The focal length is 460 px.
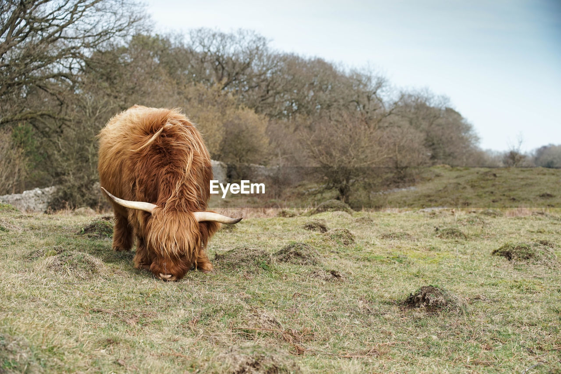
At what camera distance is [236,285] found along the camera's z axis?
16.5ft

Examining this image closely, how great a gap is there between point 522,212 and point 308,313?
11.6m

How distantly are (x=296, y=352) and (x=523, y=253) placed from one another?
5288 millimetres

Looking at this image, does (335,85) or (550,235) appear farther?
(335,85)

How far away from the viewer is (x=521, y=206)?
17938 millimetres

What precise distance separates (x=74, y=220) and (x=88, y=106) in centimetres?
932

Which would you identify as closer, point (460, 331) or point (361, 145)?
point (460, 331)

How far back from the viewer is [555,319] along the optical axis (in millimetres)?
4500

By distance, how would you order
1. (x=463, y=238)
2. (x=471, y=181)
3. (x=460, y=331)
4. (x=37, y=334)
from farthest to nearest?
(x=471, y=181) > (x=463, y=238) > (x=460, y=331) > (x=37, y=334)

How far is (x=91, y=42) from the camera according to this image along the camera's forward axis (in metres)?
18.4

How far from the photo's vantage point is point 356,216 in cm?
1201

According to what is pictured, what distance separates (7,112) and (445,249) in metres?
16.2

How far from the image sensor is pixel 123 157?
19.0 ft

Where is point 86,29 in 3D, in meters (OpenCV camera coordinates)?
(-7.67, -6.23, 18.16)

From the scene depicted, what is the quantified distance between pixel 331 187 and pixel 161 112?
13.3 metres

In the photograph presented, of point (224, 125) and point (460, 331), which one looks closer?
point (460, 331)

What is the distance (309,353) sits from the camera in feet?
11.5

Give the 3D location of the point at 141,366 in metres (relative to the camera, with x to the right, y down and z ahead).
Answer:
(-0.86, 1.11, 2.85)

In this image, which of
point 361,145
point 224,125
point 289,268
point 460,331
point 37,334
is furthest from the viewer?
point 224,125

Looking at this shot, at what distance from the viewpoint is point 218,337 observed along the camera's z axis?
11.6ft

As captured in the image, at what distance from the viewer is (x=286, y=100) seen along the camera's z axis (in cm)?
4066

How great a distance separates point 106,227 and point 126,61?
1366 cm

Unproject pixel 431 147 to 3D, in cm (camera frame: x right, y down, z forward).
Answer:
(1235, -324, 3775)
